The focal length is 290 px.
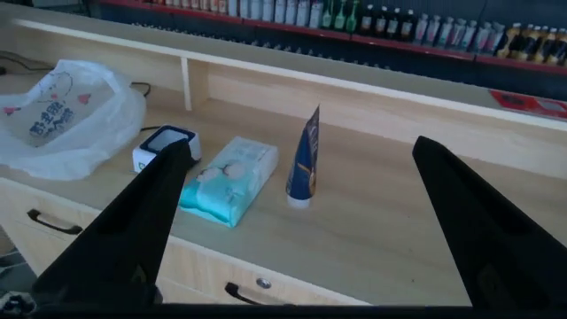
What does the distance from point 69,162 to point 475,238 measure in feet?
2.083

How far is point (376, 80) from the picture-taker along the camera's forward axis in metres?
0.663

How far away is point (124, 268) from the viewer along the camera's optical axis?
0.232ft

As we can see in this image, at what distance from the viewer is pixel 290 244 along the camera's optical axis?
1.618ft

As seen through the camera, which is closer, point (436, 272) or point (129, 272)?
point (129, 272)

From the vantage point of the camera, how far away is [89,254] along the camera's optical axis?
0.229ft

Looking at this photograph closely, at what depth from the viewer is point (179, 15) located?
2392 mm

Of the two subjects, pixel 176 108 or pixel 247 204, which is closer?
pixel 247 204

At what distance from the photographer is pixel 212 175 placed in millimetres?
525

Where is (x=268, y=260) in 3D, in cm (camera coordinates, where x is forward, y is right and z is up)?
(46.2, -2.1, -16.5)

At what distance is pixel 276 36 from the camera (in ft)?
7.309

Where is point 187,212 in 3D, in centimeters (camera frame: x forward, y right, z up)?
(52.4, -17.2, -9.8)

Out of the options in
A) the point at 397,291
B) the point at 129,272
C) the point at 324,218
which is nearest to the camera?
the point at 129,272

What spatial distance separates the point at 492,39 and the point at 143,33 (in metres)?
1.877

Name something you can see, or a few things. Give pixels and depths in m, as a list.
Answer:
- tube (302,159): 0.490 m

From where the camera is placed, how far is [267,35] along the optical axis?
224.8cm

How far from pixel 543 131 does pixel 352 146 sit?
43.1 cm

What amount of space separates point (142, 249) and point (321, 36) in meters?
2.246
